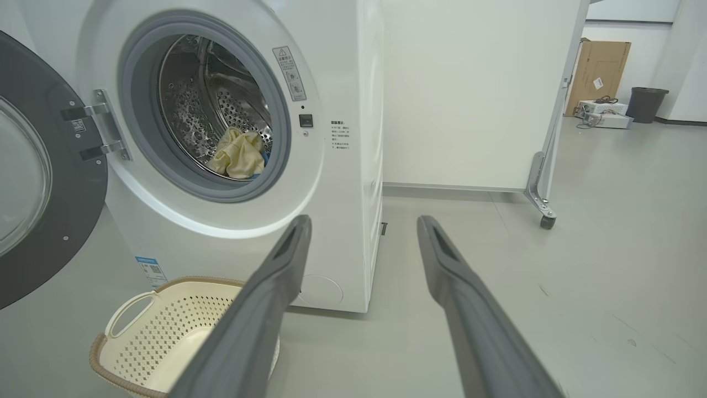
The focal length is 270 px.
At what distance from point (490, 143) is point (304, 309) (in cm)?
88.8

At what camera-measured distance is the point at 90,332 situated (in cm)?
63.7

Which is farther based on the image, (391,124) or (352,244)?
(391,124)

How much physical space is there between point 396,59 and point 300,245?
1026 mm

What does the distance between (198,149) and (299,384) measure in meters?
0.578

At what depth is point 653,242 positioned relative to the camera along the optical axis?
86.5 cm

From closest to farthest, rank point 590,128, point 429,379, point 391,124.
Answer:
point 429,379 → point 391,124 → point 590,128

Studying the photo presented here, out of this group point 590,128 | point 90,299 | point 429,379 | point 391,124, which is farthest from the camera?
point 590,128

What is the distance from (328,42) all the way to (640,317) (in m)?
0.910

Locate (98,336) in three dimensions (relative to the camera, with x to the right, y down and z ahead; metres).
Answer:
(-0.429, 0.195, 0.435)

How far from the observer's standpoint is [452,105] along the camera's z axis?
976 mm

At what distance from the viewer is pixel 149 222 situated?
0.595 m

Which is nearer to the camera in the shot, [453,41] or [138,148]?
[138,148]

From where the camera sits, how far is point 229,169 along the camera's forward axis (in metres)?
0.649

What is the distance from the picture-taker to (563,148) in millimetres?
1785

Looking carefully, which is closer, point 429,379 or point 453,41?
point 429,379

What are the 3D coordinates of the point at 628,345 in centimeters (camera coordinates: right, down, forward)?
(60.2, 27.6, 56.2)

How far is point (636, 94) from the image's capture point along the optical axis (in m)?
2.516

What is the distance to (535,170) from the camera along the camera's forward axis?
103.0cm

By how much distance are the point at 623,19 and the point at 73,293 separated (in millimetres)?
4322

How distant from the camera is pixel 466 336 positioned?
0.226 ft

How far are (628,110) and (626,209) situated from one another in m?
2.516

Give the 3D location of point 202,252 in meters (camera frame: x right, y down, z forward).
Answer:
(-0.349, 0.075, 0.618)
